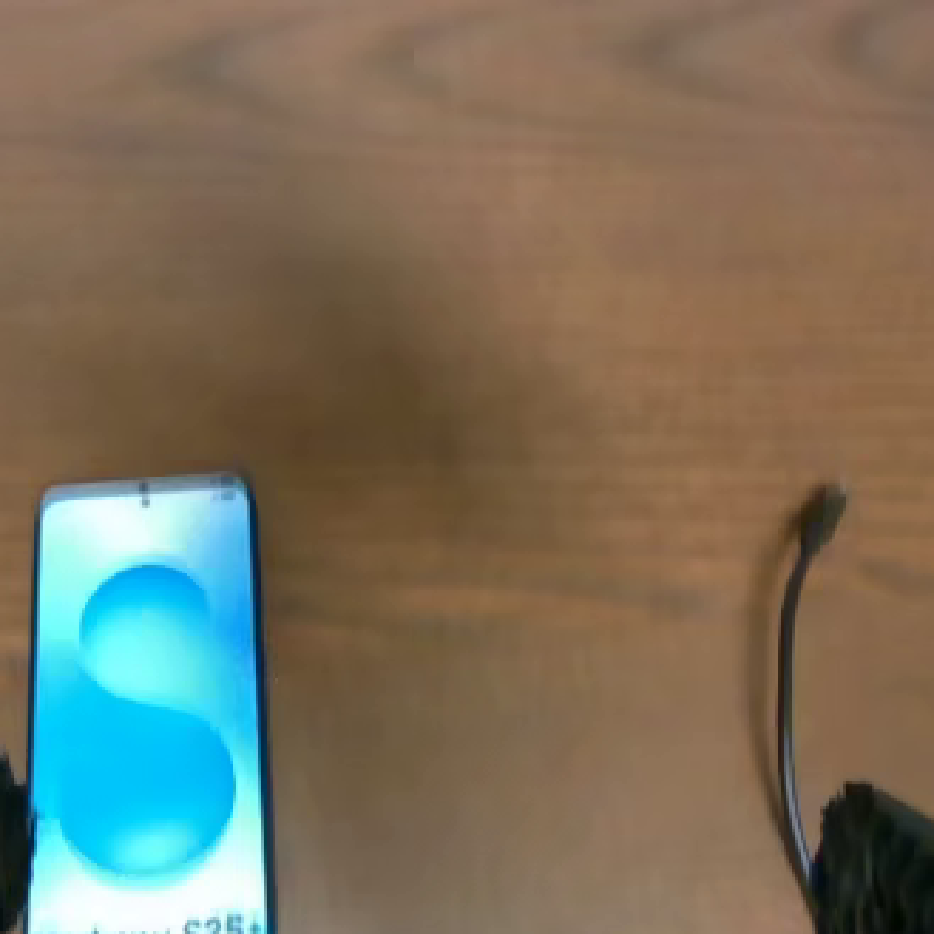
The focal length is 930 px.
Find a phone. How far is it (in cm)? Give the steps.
Position in the image: (151, 881)
Opposite edges: (31, 739), (266, 729)
Span in pixels = √((266 − 31)² + (739 − 729)²) = 235 px
Actual span ≈ 7.5 cm
Distance from the camera = focal length × actual span / span in pixels = 930 × 7.5 / 235 = 29.7 cm
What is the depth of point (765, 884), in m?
0.295
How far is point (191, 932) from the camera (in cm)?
27.4
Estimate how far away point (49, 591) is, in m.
0.306
